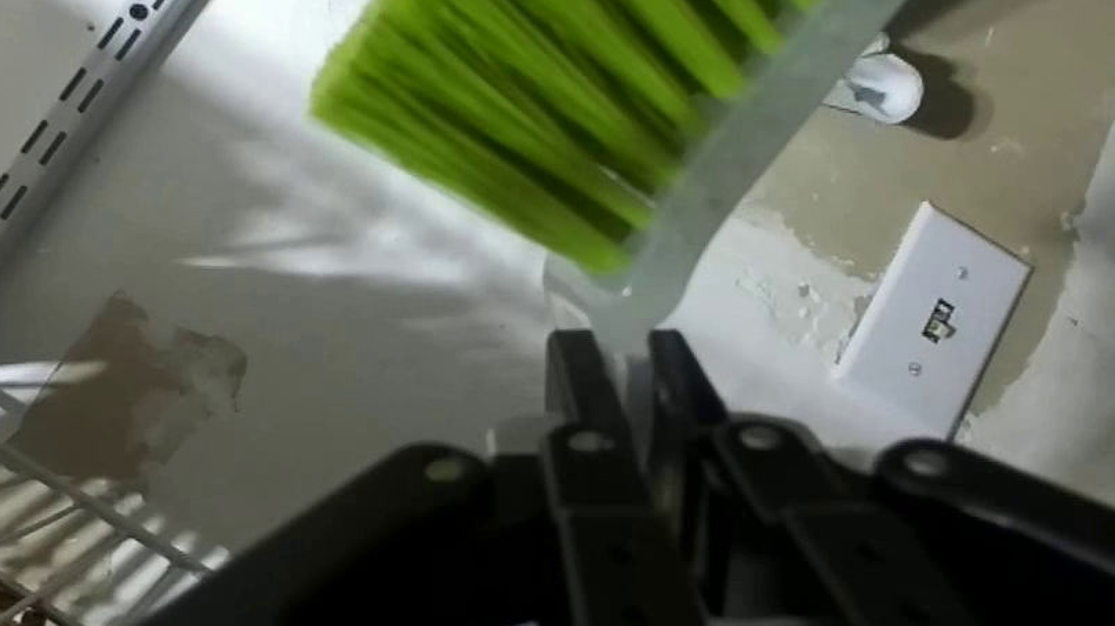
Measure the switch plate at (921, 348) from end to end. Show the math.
Real size ≈ 11.1 cm
Opposite edges: (887, 413), (979, 234)
Size in pixels = √((979 − 887)² + (413 − 234)²) = 201 px
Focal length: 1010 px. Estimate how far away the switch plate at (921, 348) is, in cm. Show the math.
Depth = focal length × real size ÷ size in pixels = 1010 × 11.1 ÷ 201 = 55.8 cm
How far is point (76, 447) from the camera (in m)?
0.499
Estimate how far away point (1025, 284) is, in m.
0.545
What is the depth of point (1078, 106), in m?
0.566
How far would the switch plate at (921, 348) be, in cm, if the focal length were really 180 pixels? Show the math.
Depth = focal length × real size ÷ size in pixels = 180 × 11.1 ÷ 201 = 9.9 cm
